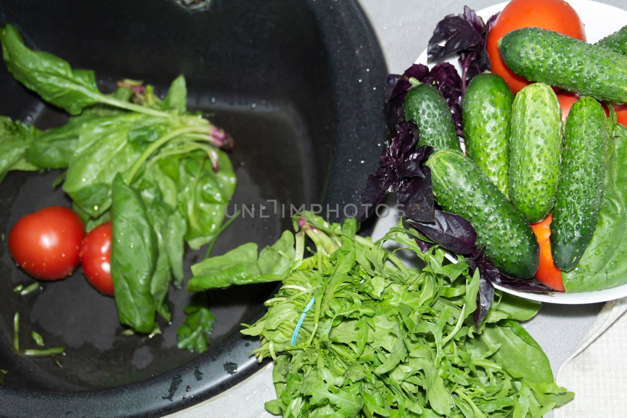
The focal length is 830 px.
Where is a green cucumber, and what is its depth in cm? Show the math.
Location: (579, 182)
Opposite edges: (567, 270), (592, 98)
Size in the image = √((592 - 567)² + (270 - 98)²) = 174 px
True size ≈ 10.5 cm
Distance from the camera = focal length × true size / size in the image = 830 × 10.5 / 174 = 50.1 cm
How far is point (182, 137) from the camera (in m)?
0.701
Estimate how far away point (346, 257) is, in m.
0.504
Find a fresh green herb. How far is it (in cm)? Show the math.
Location: (132, 257)
Opposite edges: (118, 174), (138, 331)
Size in the image = √((138 - 118)² + (331 - 174)²) = 158 px
True size ≈ 11.9 cm
Distance from the camera = focal length × true size / size in the image = 830 × 11.9 / 158 = 62.5 cm
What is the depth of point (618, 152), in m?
0.524
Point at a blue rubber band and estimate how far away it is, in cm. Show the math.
Location: (301, 320)
Opposite edges: (291, 344), (313, 296)
Size in the image = √((313 - 291)² + (344 - 296)²) = 53 px
True size ≈ 3.1 cm
Distance from the camera = focal length × true size / size in the image = 830 × 3.1 / 53 = 48.5 cm
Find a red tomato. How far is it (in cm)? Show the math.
Location: (48, 242)
Opposite edges: (17, 264), (80, 219)
Size in the image = √((80 - 17)² + (264 - 219)²) = 77 px
True size ≈ 6.3 cm
Distance from the camera = focal length × true size / size in the image = 830 × 6.3 / 77 = 67.9 cm
